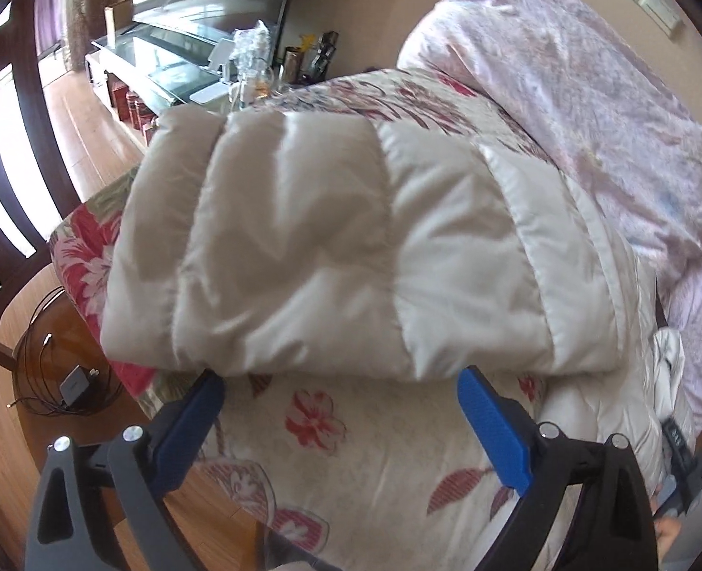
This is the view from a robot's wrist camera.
Q1. What's the camera's distance to the surface at (184, 265) in m?
A1. 0.099

Q2. how far the surface at (325, 41) from the surface at (356, 353)
(in m)
A2. 0.821

Q3. Who's closer to the camera, the surface at (325, 41) or the surface at (356, 353)?
A3. surface at (356, 353)

Q4. Work out how far the surface at (174, 465) is from the camera's viewpoint. (in m)
A4. 0.062

Q5. Measure how far the surface at (399, 237) and the surface at (154, 402) are from each other. (in m)
A5. 0.138

